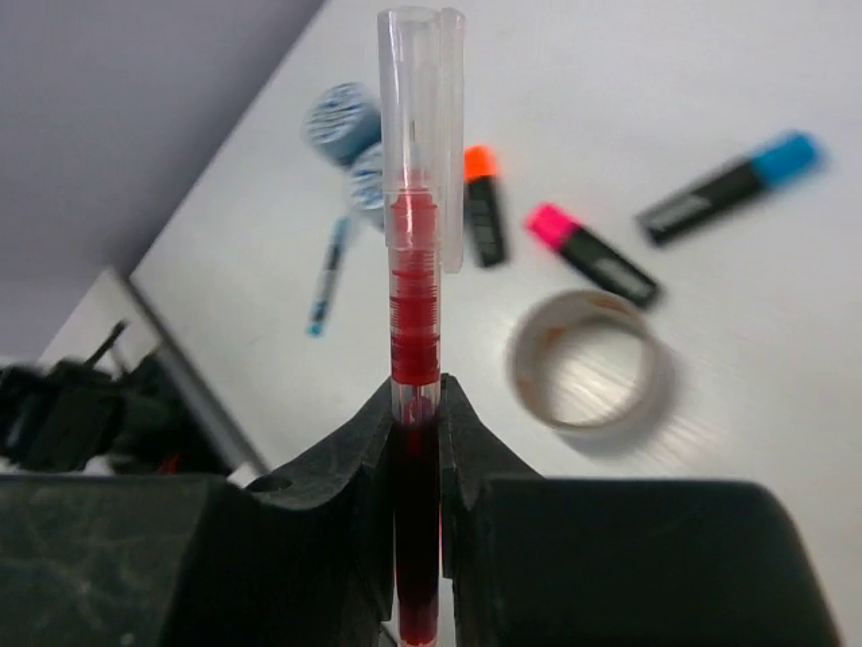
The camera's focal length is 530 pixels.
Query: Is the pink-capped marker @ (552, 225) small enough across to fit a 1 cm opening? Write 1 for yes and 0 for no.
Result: 0
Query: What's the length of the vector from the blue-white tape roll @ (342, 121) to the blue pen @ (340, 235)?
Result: ~10 cm
